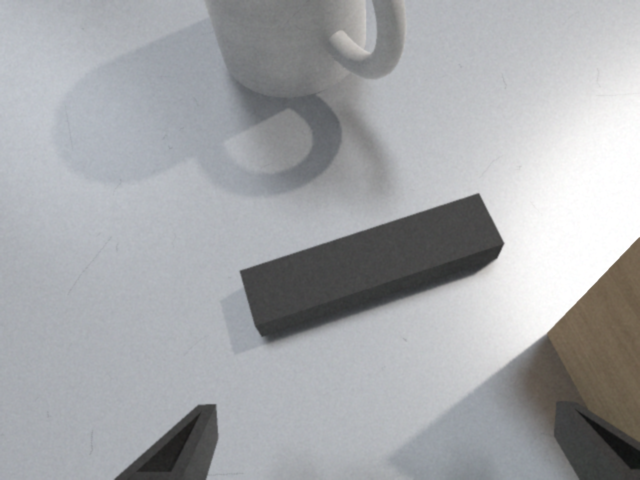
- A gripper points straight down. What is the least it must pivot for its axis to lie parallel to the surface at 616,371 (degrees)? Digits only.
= 0
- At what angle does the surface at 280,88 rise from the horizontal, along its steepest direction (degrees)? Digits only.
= 90
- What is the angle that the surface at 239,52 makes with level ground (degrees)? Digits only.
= 90
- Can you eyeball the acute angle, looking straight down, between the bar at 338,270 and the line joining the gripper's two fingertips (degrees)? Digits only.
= 17
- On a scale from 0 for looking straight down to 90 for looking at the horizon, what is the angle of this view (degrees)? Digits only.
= 25
